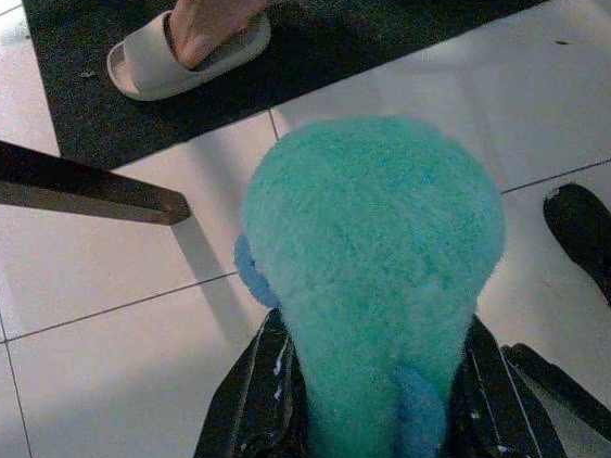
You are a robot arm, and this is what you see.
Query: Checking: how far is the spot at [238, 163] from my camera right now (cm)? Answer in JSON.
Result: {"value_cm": 67.5}
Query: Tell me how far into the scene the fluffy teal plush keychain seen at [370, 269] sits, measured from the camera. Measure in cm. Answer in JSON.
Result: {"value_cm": 6.9}
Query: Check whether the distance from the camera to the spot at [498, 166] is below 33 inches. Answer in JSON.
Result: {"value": true}
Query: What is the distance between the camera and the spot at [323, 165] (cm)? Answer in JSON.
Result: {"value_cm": 7.6}
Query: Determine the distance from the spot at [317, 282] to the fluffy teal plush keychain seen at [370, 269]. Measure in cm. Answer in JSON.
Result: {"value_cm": 0.8}
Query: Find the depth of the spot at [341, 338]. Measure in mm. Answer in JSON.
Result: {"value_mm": 69}
